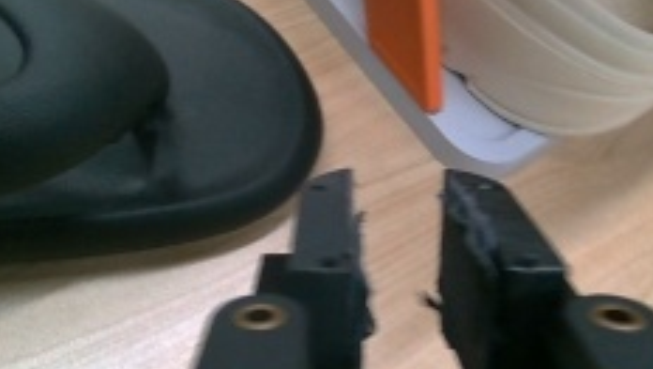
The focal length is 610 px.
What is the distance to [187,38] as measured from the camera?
20.8cm

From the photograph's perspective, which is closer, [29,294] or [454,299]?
[454,299]

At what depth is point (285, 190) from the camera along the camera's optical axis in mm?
196

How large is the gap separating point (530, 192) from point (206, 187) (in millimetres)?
124

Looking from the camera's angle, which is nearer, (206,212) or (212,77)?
(206,212)

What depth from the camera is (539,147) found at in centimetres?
23.0

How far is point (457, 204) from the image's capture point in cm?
9.9

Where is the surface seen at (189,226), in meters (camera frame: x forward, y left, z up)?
(0.179, 0.040, -0.012)

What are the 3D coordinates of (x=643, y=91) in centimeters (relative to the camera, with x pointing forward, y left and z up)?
(20.9, -10.9, 3.2)

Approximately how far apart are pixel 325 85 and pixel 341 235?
15.4cm

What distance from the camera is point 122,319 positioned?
175 millimetres

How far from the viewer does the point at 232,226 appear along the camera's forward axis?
0.188 m

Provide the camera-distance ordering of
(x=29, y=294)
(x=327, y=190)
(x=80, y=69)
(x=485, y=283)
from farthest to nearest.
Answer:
1. (x=29, y=294)
2. (x=80, y=69)
3. (x=327, y=190)
4. (x=485, y=283)

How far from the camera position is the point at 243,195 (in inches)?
7.34

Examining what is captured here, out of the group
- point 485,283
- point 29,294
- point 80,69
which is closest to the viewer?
point 485,283

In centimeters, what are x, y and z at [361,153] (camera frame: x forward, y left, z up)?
(22.3, -1.3, 1.1)

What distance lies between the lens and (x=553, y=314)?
77 mm

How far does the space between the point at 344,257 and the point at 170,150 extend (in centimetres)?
11.6

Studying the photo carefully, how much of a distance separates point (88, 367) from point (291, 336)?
119 millimetres

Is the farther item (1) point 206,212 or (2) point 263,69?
(2) point 263,69

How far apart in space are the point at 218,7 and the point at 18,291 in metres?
0.113

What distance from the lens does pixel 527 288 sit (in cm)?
7.7
